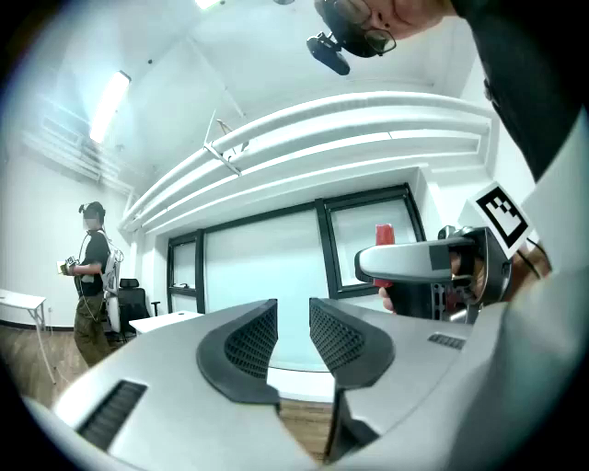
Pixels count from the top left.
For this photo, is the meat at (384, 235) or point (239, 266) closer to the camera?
the meat at (384, 235)
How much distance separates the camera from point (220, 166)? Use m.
1.03 m
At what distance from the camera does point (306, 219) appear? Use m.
1.43 m
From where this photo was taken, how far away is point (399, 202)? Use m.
1.17 m
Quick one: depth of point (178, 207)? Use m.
1.52 m
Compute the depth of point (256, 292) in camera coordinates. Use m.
1.43 m
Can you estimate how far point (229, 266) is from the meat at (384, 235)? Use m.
1.76 m
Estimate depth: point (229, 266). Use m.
1.60 m
